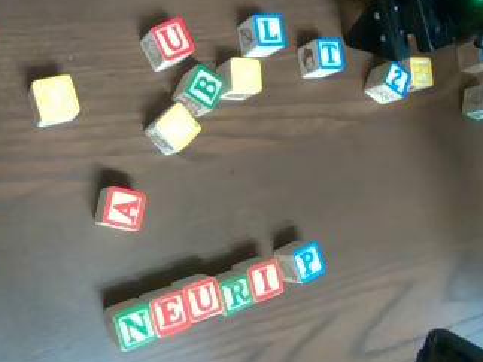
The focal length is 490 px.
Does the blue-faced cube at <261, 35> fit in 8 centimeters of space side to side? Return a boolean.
true

